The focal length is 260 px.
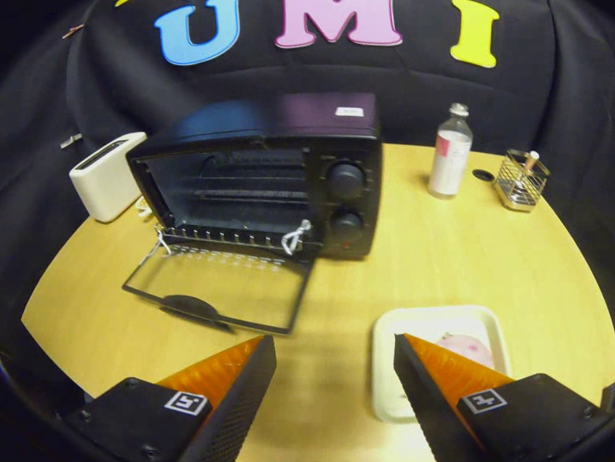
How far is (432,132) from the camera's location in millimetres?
705

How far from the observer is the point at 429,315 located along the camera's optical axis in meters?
0.27

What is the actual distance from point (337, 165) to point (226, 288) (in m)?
0.24

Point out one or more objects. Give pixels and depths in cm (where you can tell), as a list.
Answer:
- pink food (467, 346): 23.2 cm
- table (455, 257): 34.1 cm
- white tray (389, 352)

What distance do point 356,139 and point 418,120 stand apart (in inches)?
24.15

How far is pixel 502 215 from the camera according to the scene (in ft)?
1.30

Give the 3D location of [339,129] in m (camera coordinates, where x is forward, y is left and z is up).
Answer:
(0.243, -0.030, 0.117)

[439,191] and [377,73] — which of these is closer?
[439,191]

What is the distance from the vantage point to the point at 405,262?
0.35 meters

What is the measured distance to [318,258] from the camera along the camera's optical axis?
1.254 feet

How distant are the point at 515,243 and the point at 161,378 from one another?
1.917 feet

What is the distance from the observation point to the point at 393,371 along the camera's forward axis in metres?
0.23

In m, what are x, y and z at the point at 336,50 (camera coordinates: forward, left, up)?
(0.566, -0.062, 0.586)

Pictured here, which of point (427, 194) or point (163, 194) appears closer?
point (163, 194)

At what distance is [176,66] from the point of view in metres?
0.64

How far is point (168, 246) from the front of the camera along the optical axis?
0.42 meters

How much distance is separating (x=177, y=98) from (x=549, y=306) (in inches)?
45.47

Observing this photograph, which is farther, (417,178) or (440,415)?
(417,178)
